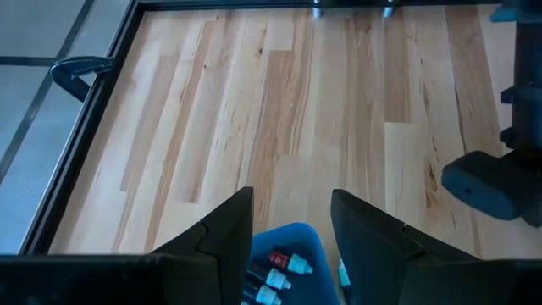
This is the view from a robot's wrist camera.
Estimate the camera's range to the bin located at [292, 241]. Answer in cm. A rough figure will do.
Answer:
29cm
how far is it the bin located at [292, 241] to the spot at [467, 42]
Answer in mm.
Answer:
357mm
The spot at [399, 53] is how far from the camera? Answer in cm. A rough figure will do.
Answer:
38cm
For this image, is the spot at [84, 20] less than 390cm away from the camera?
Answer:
yes
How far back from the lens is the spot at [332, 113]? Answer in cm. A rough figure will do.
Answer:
36cm
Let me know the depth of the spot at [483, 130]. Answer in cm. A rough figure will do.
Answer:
32cm
